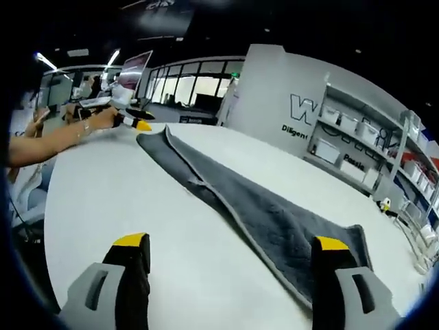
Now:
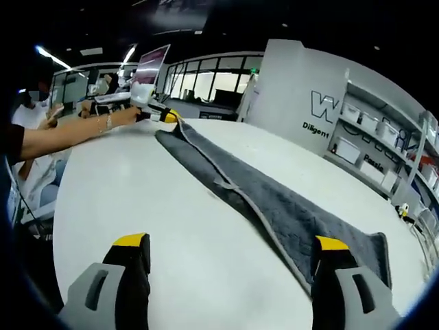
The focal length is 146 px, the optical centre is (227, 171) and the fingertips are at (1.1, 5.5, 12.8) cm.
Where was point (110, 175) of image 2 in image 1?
[96, 177]
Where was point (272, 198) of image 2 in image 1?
[242, 194]
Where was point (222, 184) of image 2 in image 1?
[196, 181]
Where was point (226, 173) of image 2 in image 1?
[200, 172]
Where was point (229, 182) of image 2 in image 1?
[202, 180]
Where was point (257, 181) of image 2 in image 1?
[229, 179]
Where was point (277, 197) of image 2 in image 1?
[247, 194]
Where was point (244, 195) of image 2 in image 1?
[215, 191]
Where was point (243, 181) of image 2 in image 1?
[217, 180]
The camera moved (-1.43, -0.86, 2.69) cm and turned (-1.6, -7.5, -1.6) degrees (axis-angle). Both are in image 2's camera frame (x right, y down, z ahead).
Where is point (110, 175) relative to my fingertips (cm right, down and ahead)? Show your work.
Match in image 1: (96, 177)
Lens distortion: too large to triangulate
Depth by eye ≈ 20.4 cm
Right of the camera ≈ -21.6 cm
Down from the camera ≈ 0.8 cm
From the fingertips = (right, down, depth) - fingertips = (-21.6, 0.8, 20.4) - (1.1, 5.5, 12.8) = (-22.7, -4.7, 7.6) cm
Between the fingers? no
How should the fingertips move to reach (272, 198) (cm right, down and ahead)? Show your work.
Match in image 1: (242, 194)
Lens distortion: too large to triangulate
Depth by eye ≈ 24.6 cm
Right of the camera ≈ 7.9 cm
Down from the camera ≈ 4.7 cm
From the fingertips = (right, down, depth) - fingertips = (7.9, 4.7, 24.6) - (1.1, 5.5, 12.8) = (6.8, -0.8, 11.8) cm
Between the fingers? no
